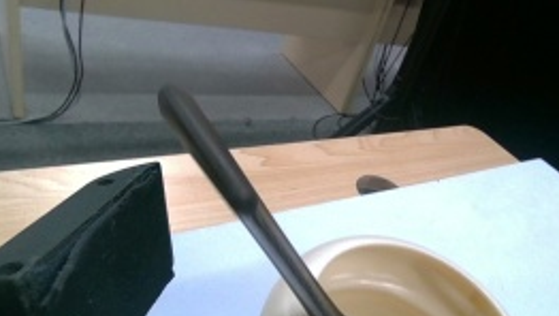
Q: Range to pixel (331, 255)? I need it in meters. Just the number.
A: 0.171
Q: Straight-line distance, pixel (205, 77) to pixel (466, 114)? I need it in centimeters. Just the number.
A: 106.3
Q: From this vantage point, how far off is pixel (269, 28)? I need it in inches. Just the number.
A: 64.5
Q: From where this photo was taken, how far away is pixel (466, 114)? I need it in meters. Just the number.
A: 1.391
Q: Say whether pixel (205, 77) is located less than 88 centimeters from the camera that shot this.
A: no
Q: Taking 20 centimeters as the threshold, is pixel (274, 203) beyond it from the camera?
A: yes
